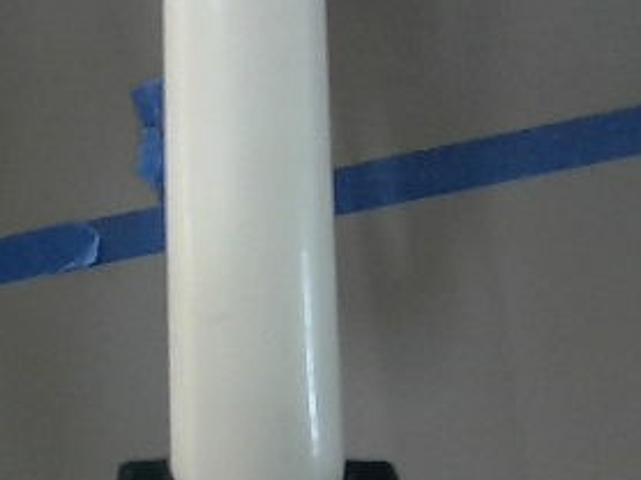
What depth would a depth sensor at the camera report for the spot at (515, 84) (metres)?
0.216 m

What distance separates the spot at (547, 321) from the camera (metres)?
0.231 m

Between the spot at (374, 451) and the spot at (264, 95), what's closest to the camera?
the spot at (264, 95)

